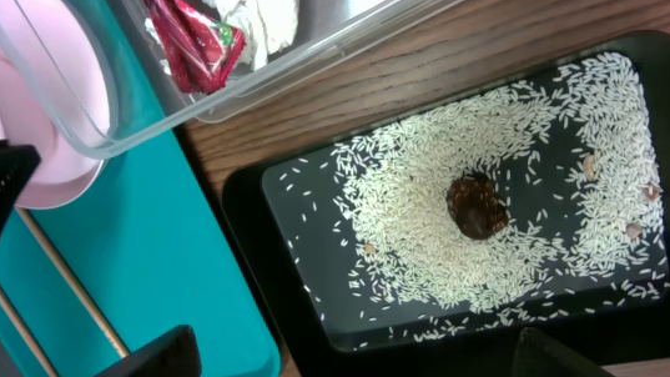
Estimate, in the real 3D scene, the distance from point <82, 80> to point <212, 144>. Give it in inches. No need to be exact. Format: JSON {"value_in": 4}
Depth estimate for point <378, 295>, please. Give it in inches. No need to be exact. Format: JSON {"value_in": 12}
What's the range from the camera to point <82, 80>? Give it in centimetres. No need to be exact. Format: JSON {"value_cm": 30}
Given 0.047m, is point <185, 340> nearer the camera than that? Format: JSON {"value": false}
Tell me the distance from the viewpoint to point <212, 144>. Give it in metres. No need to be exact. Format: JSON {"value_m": 0.31}
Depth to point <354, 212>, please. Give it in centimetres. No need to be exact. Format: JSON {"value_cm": 29}
